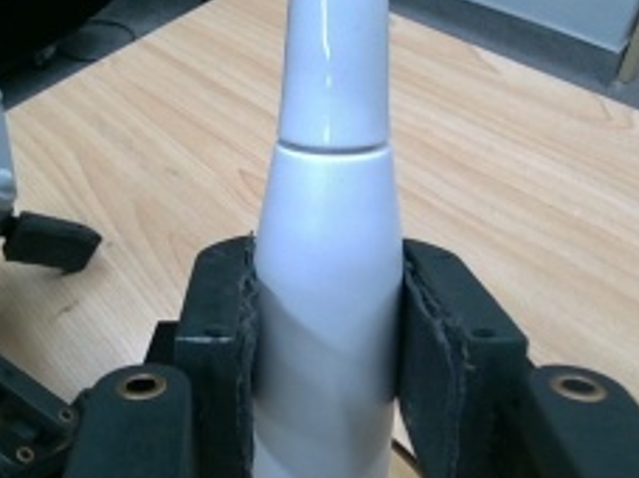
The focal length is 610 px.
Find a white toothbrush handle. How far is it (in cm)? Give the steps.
Position in the image: (330, 251)
Opposite edges: (254, 249), (401, 251)
Apparent size = √((401 − 254)² + (251 − 249)²) = 147 px
Actual size ≈ 2.2 cm
Depth = focal length × actual size ÷ apparent size = 610 × 2.2 ÷ 147 = 9.1 cm
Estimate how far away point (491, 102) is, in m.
0.355
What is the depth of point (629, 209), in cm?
29.5
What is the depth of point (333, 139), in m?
0.083
